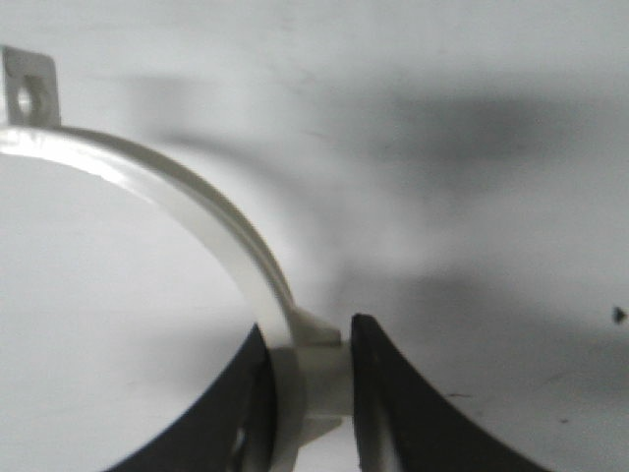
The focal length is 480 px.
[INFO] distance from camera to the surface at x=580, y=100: 14.7 cm.
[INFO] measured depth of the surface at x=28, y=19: 14.8 cm.
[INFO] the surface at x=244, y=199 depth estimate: 15.4 cm.
